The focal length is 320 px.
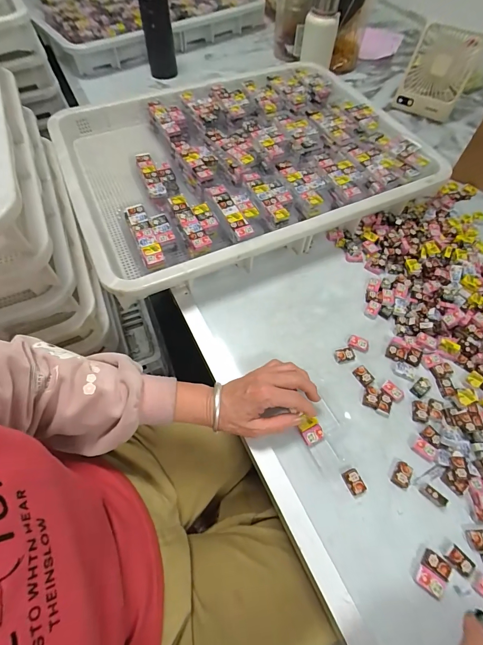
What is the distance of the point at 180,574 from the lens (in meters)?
0.356

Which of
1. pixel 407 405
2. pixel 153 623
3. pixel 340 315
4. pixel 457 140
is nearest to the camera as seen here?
pixel 153 623

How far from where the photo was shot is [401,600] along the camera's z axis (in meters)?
0.322

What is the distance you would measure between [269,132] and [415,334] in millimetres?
460

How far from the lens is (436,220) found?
58.6cm

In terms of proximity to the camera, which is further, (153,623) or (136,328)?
(136,328)

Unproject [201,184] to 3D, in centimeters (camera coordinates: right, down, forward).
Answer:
(-6.9, -23.5, 55.3)

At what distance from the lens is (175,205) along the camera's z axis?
0.506m

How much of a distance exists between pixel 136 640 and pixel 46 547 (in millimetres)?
170

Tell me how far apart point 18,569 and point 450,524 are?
1.319ft

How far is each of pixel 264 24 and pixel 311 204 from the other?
89.6 centimetres

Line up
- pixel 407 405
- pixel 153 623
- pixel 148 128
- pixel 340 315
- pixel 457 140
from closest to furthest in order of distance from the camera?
pixel 153 623, pixel 407 405, pixel 340 315, pixel 148 128, pixel 457 140

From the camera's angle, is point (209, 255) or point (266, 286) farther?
point (266, 286)

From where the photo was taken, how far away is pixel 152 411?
0.357 metres

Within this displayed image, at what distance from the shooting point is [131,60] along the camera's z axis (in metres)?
0.877

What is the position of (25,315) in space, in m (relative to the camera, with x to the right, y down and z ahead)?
(-0.270, -0.009, 0.404)

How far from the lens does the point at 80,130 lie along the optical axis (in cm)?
65.7

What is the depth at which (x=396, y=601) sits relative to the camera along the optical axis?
321 millimetres

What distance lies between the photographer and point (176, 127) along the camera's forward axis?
0.611 m

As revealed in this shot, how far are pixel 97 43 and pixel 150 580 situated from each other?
3.567 ft

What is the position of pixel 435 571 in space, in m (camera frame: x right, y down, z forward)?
(0.197, 0.252, 0.329)

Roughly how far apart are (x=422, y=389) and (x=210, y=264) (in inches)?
13.11

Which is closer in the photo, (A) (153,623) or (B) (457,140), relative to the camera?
(A) (153,623)
